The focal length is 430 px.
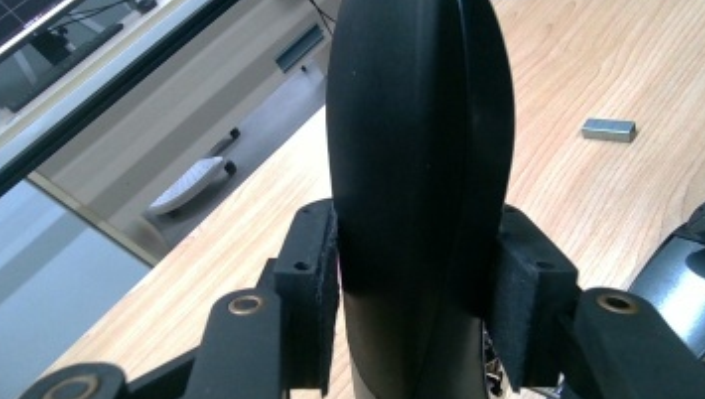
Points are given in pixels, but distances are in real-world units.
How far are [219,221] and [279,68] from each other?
44.60 inches

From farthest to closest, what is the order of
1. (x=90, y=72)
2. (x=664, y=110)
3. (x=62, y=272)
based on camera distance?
(x=62, y=272), (x=90, y=72), (x=664, y=110)

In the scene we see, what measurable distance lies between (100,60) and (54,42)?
20.58 inches

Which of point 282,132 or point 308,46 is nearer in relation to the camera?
point 308,46

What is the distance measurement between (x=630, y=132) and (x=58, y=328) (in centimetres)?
157.9

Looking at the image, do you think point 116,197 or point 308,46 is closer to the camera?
point 116,197

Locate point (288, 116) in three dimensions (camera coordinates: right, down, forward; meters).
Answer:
(-0.306, -0.403, 2.106)

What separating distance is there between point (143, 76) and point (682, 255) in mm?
1093

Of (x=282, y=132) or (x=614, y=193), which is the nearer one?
(x=614, y=193)

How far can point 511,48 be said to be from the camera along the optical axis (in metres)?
0.48

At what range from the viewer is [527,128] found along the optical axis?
0.38 m

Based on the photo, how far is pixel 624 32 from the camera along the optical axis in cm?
40.0

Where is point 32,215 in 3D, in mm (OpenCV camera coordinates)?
(-897, 45, 1217)

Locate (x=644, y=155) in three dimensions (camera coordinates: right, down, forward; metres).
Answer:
(0.208, -0.031, 0.302)

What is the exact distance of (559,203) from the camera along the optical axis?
313mm

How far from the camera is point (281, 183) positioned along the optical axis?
53.3cm

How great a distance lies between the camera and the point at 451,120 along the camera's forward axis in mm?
66

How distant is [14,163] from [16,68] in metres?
1.04

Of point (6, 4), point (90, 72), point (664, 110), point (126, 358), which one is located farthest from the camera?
point (6, 4)

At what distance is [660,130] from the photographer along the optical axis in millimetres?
309

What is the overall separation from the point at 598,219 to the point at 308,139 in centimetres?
37.5

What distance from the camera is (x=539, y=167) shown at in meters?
0.34

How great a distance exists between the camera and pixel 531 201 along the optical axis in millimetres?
326
